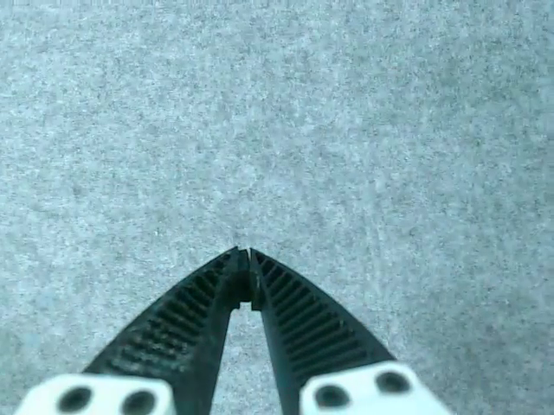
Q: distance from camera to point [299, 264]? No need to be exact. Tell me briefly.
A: Looks like 11in.
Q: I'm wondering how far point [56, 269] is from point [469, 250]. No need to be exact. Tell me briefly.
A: Roughly 12in.
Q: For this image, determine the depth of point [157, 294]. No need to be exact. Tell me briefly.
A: That's 12in.
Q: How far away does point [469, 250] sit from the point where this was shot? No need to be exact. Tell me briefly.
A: Its depth is about 10in.
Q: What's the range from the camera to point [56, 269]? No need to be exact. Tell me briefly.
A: Depth: 12in.
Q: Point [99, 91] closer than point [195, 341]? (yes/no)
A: No
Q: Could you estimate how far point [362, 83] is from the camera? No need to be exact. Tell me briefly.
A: It's about 11in away.
